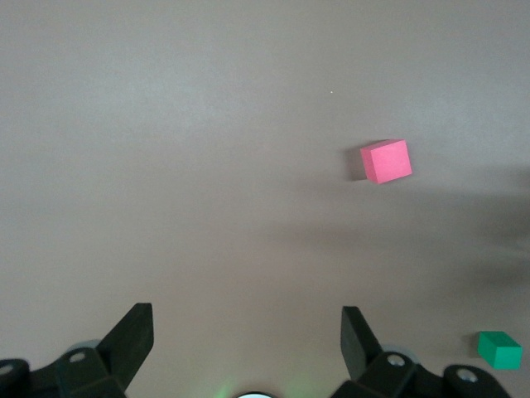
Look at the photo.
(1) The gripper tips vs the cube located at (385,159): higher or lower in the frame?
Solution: Lower.
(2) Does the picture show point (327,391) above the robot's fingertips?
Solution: No.
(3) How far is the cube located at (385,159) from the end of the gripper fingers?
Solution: Roughly 441 millimetres.
